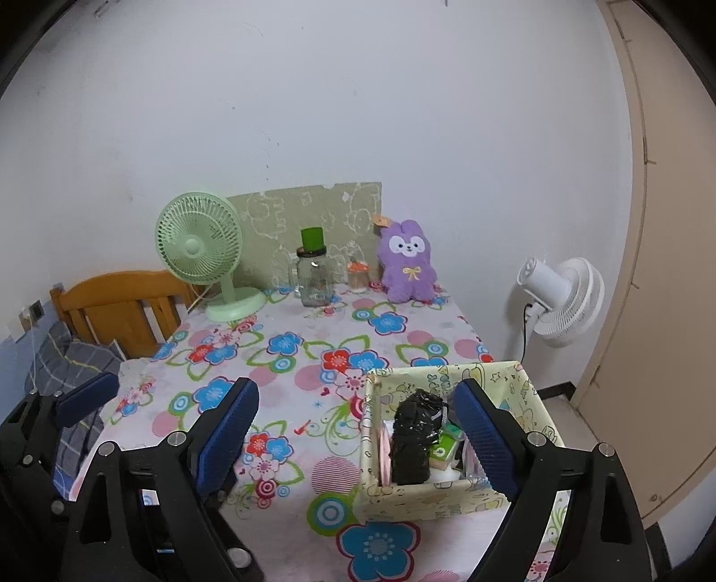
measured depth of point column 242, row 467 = 29 cm.
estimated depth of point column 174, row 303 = 79 cm.
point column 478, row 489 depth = 18 cm.
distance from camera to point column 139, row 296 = 74 cm.
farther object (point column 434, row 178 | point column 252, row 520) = Point column 434, row 178.
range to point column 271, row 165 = 63 cm.
